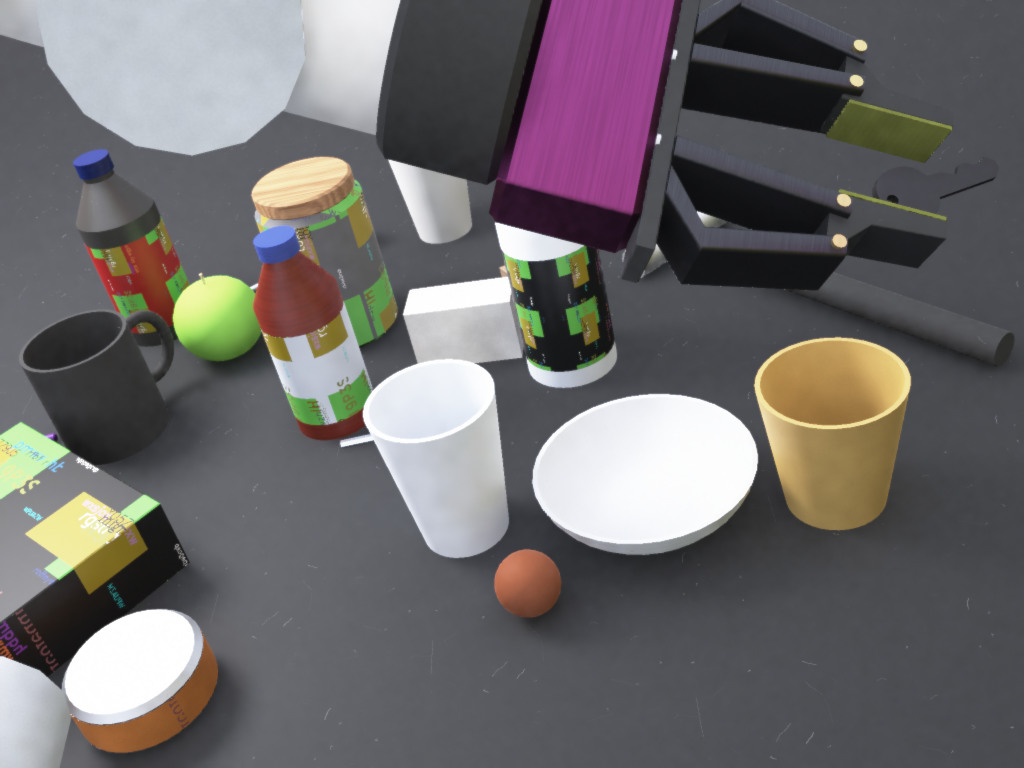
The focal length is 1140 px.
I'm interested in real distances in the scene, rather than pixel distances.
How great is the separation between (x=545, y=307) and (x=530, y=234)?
0.06 m

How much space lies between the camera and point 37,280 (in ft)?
3.92

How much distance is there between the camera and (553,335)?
834 millimetres

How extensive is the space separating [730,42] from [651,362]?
482 mm

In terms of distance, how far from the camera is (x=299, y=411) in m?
0.86

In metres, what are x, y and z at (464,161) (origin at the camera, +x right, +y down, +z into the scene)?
(-0.015, -0.069, 0.356)

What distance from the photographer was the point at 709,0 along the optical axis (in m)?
1.48

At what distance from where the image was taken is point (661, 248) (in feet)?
1.19

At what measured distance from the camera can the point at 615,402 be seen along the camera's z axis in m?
0.77

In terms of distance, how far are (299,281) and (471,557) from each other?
0.23 meters

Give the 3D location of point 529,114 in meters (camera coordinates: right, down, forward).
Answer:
(0.005, -0.083, 0.350)

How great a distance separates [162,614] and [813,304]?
0.53 meters

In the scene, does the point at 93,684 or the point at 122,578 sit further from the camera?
the point at 122,578

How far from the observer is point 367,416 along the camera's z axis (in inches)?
27.34

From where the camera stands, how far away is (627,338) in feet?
2.95

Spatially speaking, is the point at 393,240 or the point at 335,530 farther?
the point at 393,240

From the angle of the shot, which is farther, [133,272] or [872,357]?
[133,272]
